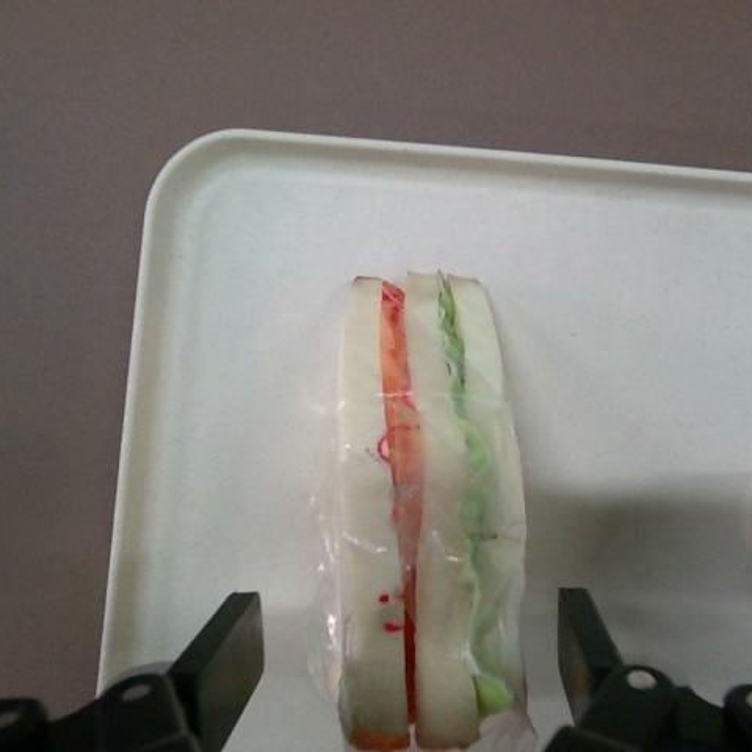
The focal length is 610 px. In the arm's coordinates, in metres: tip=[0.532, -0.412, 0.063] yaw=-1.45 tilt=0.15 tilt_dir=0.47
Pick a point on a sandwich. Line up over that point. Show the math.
Sandwich: at (422, 517)
Going straight down, the gripper lands at: (404, 579)
Gap right in the image ~ 0.008 m
Gap up in the image ~ 0.022 m
Image right, in the arm's axes = (cos(yaw), sin(yaw)) = (cos(-1.45), sin(-1.45)) = (0.121, -0.993)
Image up, in the arm's axes = (-sin(yaw), cos(yaw)) = (0.993, 0.121)
Move = gap right * image right + gap up * image up = 0.008 * (0.121, -0.993) + 0.022 * (0.993, 0.121) = (0.023, -0.005) m
New position = tip + move = (0.532, -0.412) + (0.023, -0.005) = (0.555, -0.417) m
Distance to move = sqrt(0.023**2 + (-0.005)**2) = 0.024 m
Lined up already (within 0.02 m)? 0.024 >= 0.02, so no
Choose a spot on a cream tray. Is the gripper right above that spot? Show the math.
Cream tray: at (696, 347)
Going straight down, the gripper lands at: (404, 579)
Gap right in the image ~ 0.097 m
Gap up in the image ~ 0.064 m
Image right, in the arm's axes = (cos(yaw), sin(yaw)) = (cos(-1.45), sin(-1.45)) = (0.121, -0.993)
Image up, in the arm's axes = (-sin(yaw), cos(yaw)) = (0.993, 0.121)
Move = gap right * image right + gap up * image up = 0.097 * (0.121, -0.993) + 0.064 * (0.993, 0.121) = (0.075, -0.089) m
New position = tip + move = (0.532, -0.412) + (0.075, -0.089) = (0.607, -0.501) m
Distance to move = sqrt(0.075**2 + (-0.089)**2) = 0.116 m
Lined up (within 0.02 m)? 0.116 >= 0.02, so no
